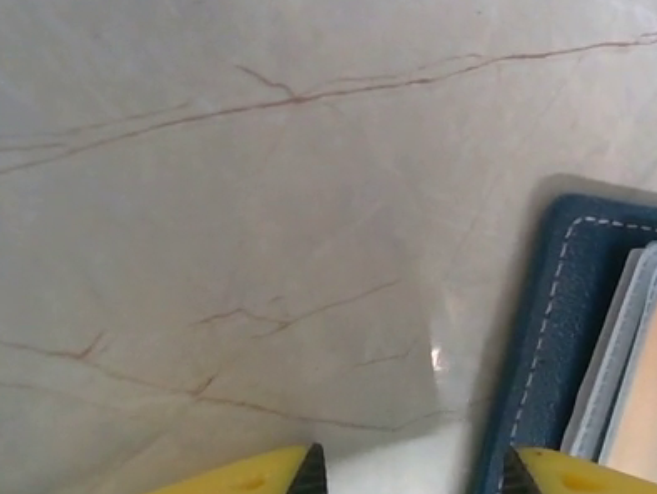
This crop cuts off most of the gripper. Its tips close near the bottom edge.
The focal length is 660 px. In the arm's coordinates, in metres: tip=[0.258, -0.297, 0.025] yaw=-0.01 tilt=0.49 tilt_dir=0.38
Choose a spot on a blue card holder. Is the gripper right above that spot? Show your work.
Blue card holder: pixel (587, 239)
Where the gripper would land: (390, 452)
Offset right in the picture ≈ 0.032 m
Offset up in the picture ≈ 0.031 m
Picture right, in the arm's axes = (cos(yaw), sin(yaw)) = (cos(-0.01), sin(-0.01)) = (1.000, -0.010)
Picture up, in the arm's axes = (-sin(yaw), cos(yaw)) = (0.010, 1.000)
Move = offset right * picture right + offset up * picture up = 0.032 * (1.000, -0.010) + 0.031 * (0.010, 1.000) = (0.032, 0.031) m
New position = tip + move = (0.258, -0.297) + (0.032, 0.031) = (0.290, -0.266) m
Distance to move = sqrt(0.032^2 + 0.031^2) = 0.045 m
Lined up (within 0.02 m)? 0.045 >= 0.02, so no
